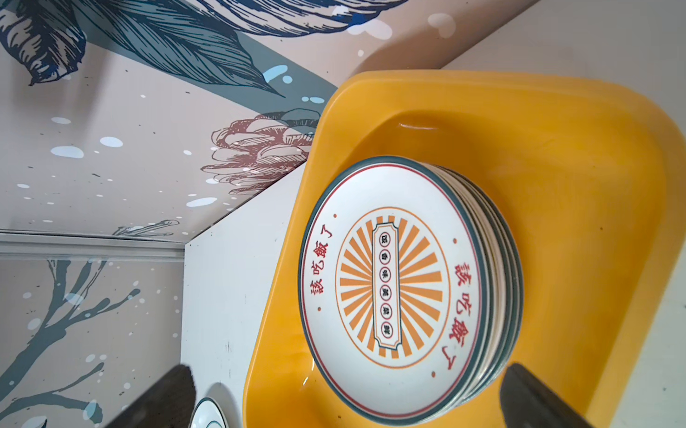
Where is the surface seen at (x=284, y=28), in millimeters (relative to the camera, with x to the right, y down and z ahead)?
(-49, -147, 259)

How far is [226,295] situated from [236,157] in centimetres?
24.1

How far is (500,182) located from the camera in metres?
0.233

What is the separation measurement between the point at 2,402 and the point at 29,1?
2.154 feet

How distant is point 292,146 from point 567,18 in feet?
1.024

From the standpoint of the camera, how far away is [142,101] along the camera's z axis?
0.325 meters

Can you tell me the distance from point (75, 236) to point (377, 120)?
68.8cm

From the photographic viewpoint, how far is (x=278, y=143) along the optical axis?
41.6 centimetres

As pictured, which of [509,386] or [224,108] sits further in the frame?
[224,108]

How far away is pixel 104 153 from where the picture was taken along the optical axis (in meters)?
0.405

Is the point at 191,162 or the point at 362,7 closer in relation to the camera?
the point at 362,7

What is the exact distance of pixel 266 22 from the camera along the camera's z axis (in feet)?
0.829

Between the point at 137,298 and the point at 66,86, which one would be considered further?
the point at 137,298

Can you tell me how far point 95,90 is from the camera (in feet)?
0.999

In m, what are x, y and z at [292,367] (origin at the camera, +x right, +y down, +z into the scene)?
(-0.055, 0.158, 0.352)

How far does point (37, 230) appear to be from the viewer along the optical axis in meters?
0.601

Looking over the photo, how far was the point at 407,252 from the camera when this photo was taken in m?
0.234

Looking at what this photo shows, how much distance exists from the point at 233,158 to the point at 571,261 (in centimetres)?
40.3

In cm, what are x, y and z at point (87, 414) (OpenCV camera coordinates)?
(-48.7, 35.7, 61.9)

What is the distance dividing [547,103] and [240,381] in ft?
1.668

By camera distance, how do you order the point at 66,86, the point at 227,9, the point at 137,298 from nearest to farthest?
the point at 227,9, the point at 66,86, the point at 137,298

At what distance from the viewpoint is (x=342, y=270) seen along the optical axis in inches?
11.19

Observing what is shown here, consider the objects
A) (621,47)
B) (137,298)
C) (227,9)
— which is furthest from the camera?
(137,298)
